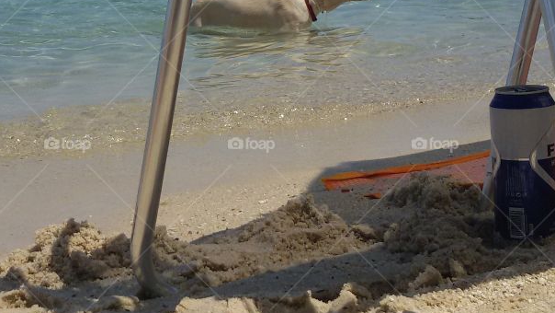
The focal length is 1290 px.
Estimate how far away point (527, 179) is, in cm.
125.4
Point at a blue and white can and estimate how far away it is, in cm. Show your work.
Location: (524, 162)
Endpoints: (522, 86), (526, 237)
Size in the image = sqrt((526 - 522)^2 + (237 - 86)^2) = 151 px
Physical size: about 14.6 cm
Distance = focal length * physical size / size in the image = 1290 * 14.6 / 151 = 124.7 cm
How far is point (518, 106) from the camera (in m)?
1.25
